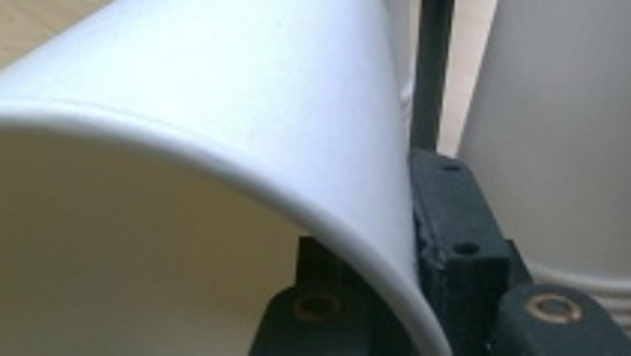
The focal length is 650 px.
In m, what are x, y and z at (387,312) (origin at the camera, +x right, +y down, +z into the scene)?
(0.008, 0.016, 0.076)

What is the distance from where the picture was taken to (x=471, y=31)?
1.469 ft

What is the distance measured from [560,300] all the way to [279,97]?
38mm

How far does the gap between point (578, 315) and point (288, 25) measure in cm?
5.2

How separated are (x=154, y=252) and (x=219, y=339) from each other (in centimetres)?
2.2

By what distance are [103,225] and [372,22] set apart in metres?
0.066

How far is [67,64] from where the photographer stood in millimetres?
69

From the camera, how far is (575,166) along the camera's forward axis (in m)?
0.142

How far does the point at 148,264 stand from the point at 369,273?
0.077 m

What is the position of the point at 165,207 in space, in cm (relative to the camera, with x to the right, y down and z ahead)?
(-3.0, 0.6, 13.1)

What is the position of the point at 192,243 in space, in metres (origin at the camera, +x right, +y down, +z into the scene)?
(-0.025, 0.013, 0.135)

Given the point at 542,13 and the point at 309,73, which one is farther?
the point at 542,13

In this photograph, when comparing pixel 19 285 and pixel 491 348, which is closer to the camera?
pixel 491 348

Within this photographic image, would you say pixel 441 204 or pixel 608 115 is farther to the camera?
pixel 608 115

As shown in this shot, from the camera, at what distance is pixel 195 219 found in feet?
0.438

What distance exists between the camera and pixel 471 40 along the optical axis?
43.3 cm

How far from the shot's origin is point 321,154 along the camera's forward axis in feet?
0.227

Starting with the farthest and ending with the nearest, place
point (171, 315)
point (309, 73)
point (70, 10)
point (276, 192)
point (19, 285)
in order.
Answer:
point (70, 10)
point (171, 315)
point (19, 285)
point (309, 73)
point (276, 192)

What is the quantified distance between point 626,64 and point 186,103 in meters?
0.101

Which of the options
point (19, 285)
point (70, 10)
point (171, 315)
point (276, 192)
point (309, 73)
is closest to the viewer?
point (276, 192)

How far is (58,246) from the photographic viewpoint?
0.118 m

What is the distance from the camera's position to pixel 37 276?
11.5 cm

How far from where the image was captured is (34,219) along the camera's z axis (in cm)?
11.2
